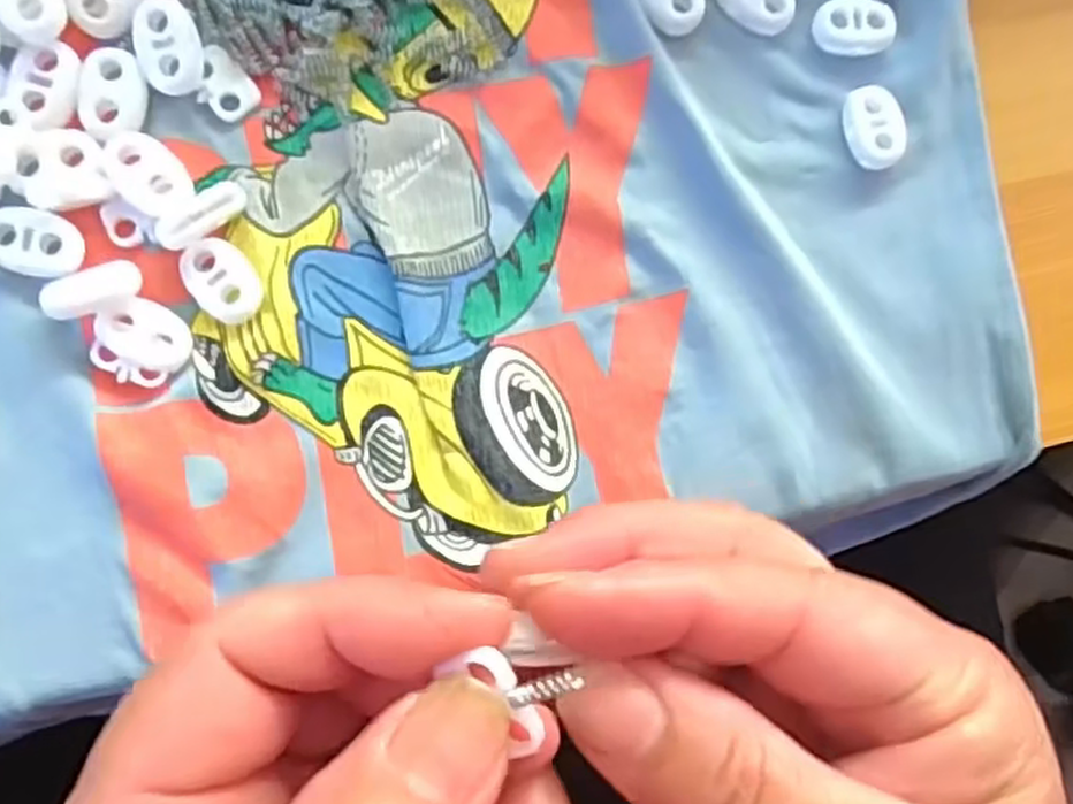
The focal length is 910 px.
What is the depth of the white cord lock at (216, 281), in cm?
21.7
